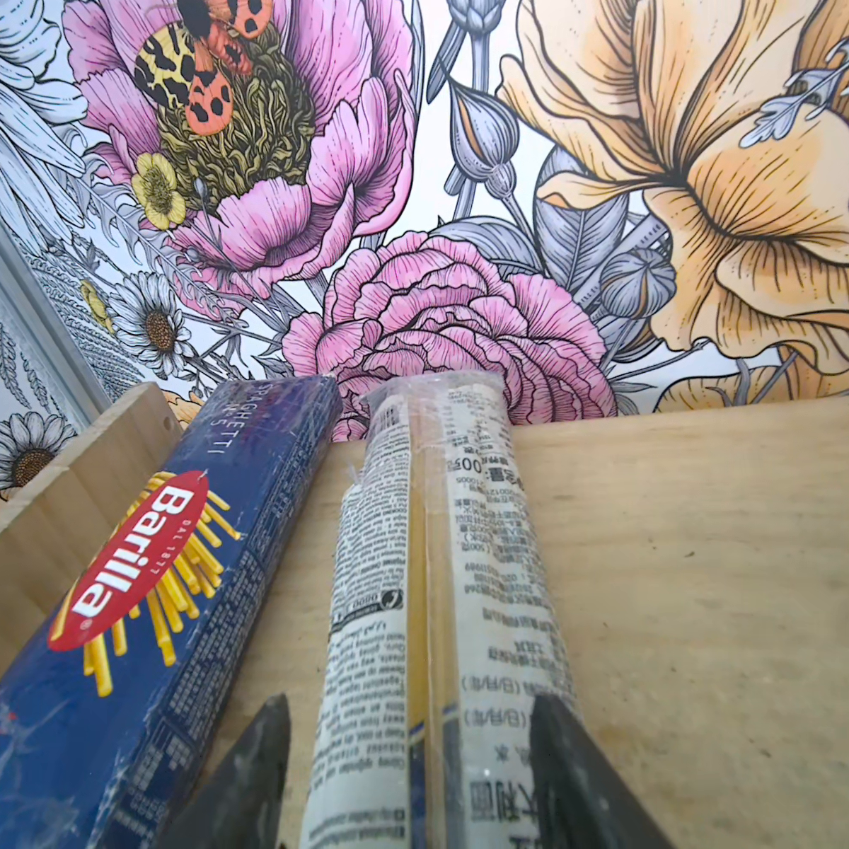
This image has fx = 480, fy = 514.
Would a small leftward shift of the gripper, as seen by the wrist camera, take it away from or toward the dark blue Barilla pack?

Toward

To set a cup down as far from the dark blue Barilla pack as possible, which side of the image should it go on, right or left?

Right

